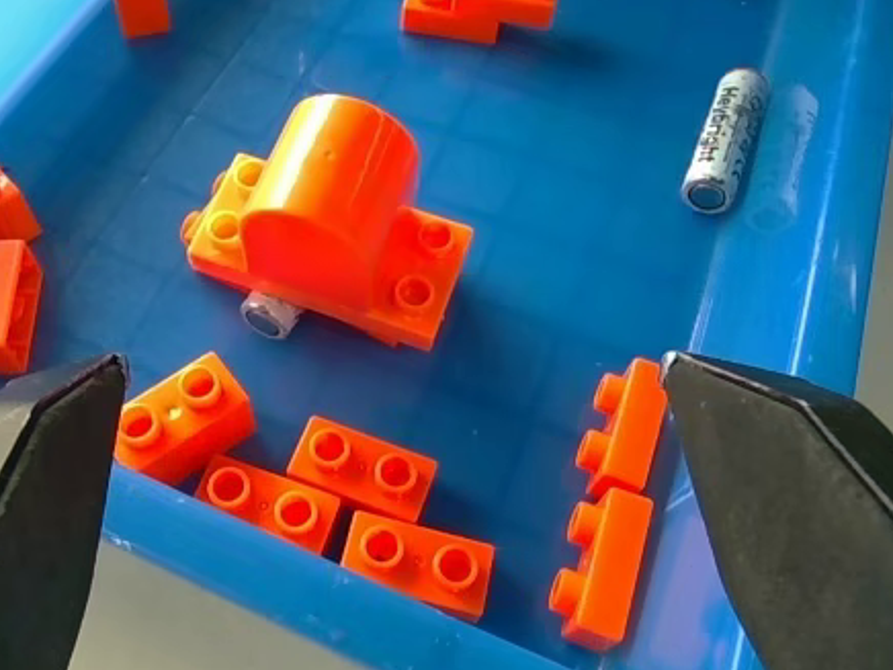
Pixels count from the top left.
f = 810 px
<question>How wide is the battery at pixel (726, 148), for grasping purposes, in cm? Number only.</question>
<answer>1.3</answer>
